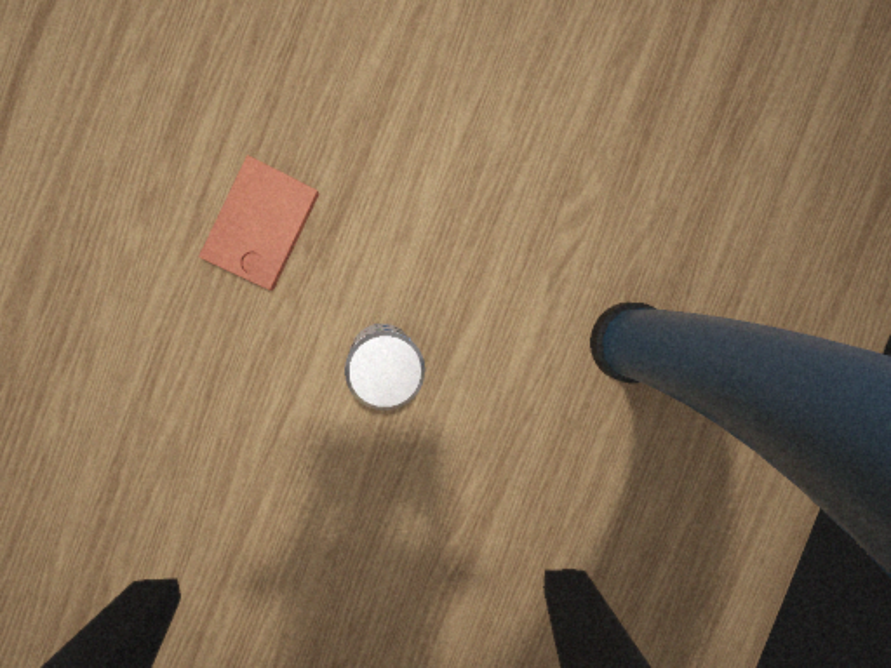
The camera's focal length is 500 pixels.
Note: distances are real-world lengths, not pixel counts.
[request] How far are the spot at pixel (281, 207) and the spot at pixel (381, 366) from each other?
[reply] 19.7cm.
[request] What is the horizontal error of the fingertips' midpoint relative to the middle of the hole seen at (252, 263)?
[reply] 13.5cm.
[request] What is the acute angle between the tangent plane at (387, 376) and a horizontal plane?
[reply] 0 deg.
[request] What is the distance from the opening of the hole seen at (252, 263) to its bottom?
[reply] 0.8cm.
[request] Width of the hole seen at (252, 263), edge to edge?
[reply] 2.2cm.
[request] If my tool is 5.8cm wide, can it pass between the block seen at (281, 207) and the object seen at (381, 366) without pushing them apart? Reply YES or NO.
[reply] YES.
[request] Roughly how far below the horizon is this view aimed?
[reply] 80 deg.
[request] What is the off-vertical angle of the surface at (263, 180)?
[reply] 90 deg.
